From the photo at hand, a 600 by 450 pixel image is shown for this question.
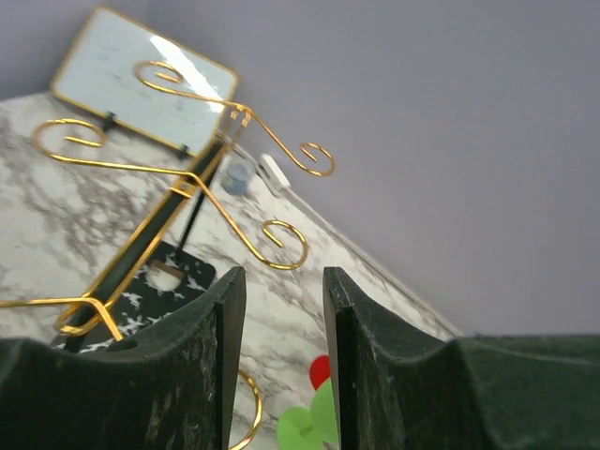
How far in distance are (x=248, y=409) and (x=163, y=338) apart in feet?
1.618

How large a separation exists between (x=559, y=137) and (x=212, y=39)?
26.91 inches

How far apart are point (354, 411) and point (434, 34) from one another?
0.650 m

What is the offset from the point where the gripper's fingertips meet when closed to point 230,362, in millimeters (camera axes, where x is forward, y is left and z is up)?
(-38, 15, -23)

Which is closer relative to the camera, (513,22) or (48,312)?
(48,312)

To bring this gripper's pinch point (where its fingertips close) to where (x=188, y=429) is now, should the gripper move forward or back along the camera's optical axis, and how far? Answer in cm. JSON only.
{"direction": "back", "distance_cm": 7.7}

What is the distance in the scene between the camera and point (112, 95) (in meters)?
0.701

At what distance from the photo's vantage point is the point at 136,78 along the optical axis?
2.358ft

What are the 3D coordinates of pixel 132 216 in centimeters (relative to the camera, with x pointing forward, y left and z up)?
(61.6, 28.3, 1.8)

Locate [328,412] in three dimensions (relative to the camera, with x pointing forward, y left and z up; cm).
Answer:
(40.7, -3.0, -20.7)

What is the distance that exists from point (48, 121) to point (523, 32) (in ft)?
2.598

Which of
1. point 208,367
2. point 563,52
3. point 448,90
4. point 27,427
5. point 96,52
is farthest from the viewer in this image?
point 96,52

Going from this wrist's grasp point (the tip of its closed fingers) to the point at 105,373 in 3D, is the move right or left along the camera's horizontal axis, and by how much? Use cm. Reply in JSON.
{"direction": "left", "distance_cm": 1.7}

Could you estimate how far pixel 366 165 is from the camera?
0.754 m

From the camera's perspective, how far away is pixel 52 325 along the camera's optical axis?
46.1 centimetres

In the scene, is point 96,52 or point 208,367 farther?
point 96,52

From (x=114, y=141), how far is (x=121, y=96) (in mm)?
89

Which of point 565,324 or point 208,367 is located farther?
point 565,324

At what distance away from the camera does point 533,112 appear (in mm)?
575

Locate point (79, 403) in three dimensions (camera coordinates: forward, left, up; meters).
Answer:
(0.042, 0.025, -0.020)

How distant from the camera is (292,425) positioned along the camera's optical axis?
52.1cm

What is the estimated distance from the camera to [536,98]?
22.24 inches

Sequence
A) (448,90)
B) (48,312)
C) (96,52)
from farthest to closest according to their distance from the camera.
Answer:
1. (96,52)
2. (448,90)
3. (48,312)

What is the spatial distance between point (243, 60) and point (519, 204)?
609 millimetres

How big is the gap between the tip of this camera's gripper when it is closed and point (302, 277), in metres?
0.565

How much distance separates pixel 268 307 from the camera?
24.79 inches

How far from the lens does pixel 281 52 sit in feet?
2.375
